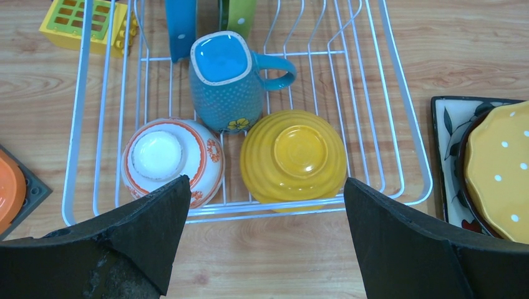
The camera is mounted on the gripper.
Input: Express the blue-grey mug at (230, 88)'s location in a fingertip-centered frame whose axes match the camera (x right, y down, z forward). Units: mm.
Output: (-32, -72, 81)
